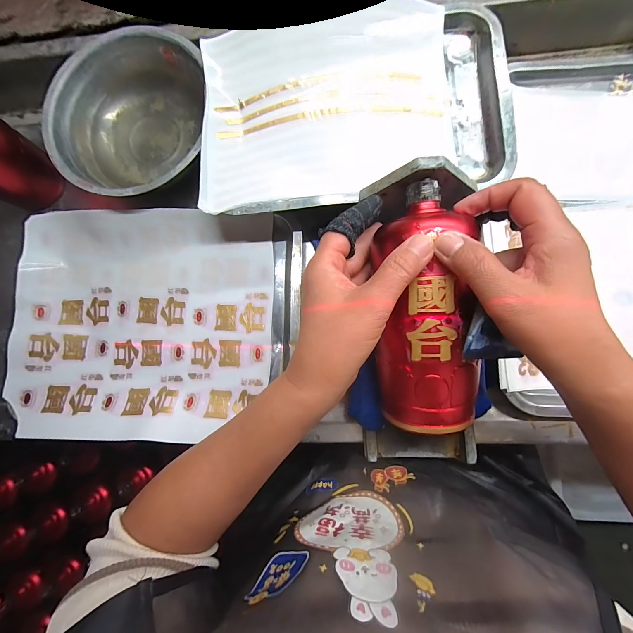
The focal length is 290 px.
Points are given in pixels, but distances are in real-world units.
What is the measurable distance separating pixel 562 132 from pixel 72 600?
23.99 inches

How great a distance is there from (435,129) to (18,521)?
0.999 meters

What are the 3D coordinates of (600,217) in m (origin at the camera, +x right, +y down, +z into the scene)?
(0.311, -0.109, 0.316)

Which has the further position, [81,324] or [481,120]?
[81,324]

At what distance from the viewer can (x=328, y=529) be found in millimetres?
230

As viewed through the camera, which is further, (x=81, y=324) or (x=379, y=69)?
(x=81, y=324)

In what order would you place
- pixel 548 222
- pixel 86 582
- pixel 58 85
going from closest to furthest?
pixel 548 222 → pixel 86 582 → pixel 58 85

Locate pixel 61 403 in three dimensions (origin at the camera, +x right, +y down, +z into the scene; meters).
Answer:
(-0.300, 0.102, 0.339)

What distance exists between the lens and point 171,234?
1.147ft

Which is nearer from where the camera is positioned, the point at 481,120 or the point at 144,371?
the point at 481,120

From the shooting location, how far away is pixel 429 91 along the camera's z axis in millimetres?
297

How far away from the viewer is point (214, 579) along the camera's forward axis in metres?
0.220

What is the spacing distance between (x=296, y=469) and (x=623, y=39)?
69.0cm

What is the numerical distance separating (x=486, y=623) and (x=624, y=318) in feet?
1.049

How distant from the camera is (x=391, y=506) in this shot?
0.250 meters

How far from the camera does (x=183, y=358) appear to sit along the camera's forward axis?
343 millimetres

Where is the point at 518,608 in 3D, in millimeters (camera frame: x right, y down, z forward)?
(111, 161, 159)

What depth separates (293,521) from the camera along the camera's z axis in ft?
0.836

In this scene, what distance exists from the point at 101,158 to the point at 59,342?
237mm

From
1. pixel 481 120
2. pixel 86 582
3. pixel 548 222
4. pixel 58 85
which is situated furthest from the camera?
pixel 58 85

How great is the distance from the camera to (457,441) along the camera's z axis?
0.946 feet

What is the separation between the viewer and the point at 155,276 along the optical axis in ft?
1.160

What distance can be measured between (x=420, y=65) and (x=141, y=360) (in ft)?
1.480
